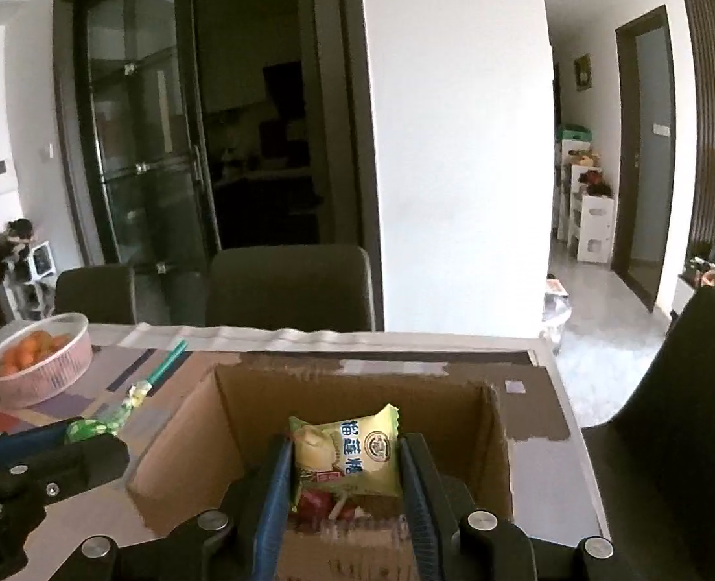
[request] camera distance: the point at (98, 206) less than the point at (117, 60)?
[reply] no
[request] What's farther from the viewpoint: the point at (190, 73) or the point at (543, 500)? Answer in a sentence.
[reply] Between the point at (190, 73) and the point at (543, 500), the more distant from the lens is the point at (190, 73).
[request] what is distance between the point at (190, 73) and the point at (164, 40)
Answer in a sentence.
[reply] Measured point to point, the point at (190, 73) and the point at (164, 40) are 0.25 m apart.
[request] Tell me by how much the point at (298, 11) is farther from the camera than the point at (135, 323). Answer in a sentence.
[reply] The difference in camera distance, the point at (298, 11) minus the point at (135, 323), is 0.51 m.
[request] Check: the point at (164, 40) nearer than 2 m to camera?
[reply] yes
